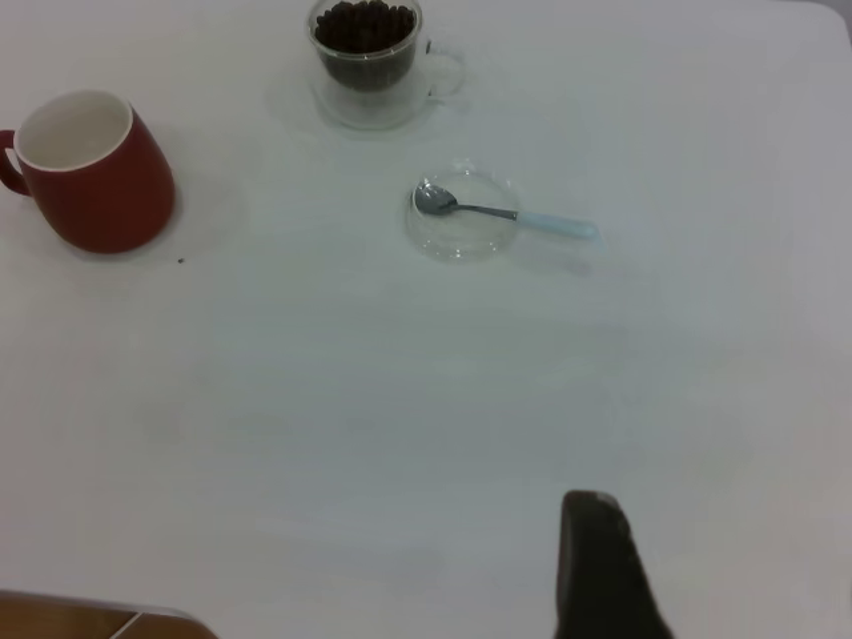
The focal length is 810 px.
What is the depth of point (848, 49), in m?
0.672
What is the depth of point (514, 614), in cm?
45.0
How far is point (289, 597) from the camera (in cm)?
46.0
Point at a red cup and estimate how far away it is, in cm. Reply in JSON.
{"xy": [96, 172], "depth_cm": 52.7}
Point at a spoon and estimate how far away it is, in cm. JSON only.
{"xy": [433, 200], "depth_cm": 60.5}
